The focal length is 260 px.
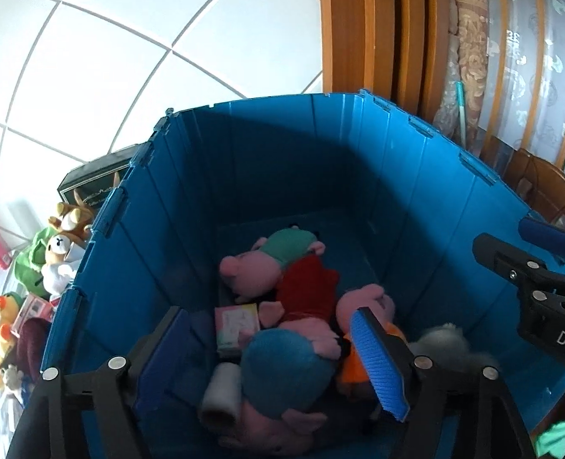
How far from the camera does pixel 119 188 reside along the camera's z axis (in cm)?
20.5

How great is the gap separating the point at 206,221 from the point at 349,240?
1.020ft

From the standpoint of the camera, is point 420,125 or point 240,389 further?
point 420,125

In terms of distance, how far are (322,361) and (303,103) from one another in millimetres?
450

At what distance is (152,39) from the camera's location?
0.487m

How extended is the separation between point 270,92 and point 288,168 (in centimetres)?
34.3

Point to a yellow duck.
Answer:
(3, 323)

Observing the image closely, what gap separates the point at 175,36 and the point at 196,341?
0.726m

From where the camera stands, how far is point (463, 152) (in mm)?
243

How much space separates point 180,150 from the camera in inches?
15.83

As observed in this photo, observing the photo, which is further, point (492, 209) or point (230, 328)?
point (230, 328)

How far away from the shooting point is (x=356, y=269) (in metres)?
0.504

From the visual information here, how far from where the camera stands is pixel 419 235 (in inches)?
13.64

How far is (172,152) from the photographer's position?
0.362 metres

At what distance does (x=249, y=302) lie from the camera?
425 mm

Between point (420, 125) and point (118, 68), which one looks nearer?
point (420, 125)

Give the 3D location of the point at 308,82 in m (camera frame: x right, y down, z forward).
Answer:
(0.088, -0.475, 0.738)

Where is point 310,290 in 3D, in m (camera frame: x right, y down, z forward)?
(0.042, 0.091, 0.382)
